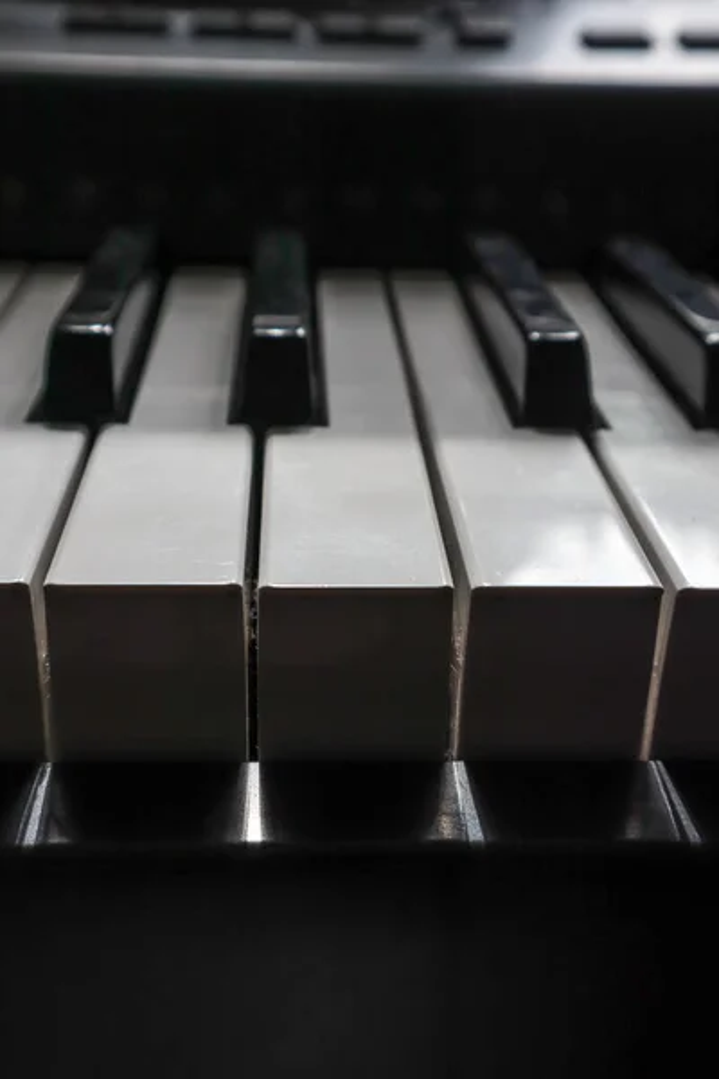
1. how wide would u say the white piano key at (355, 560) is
It measures about 23 millimetres.
